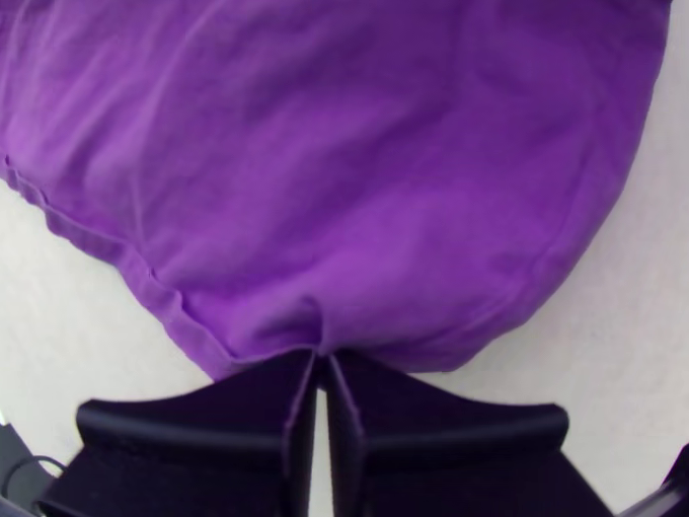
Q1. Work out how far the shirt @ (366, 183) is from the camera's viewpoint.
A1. 0.102 m.

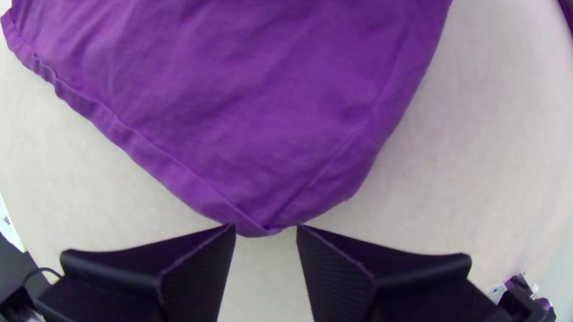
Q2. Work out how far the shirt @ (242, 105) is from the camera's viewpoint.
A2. 0.105 m.

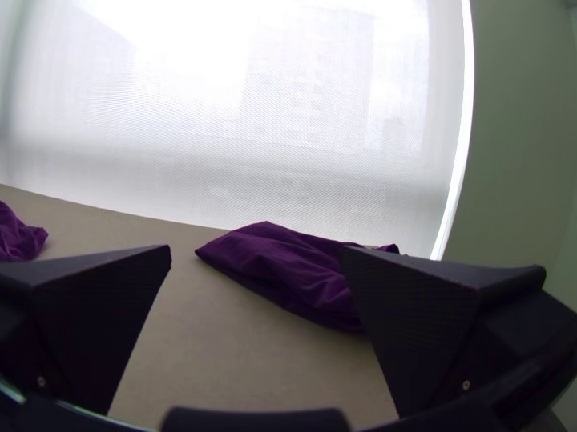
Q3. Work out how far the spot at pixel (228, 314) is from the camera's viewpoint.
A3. 0.307 m.

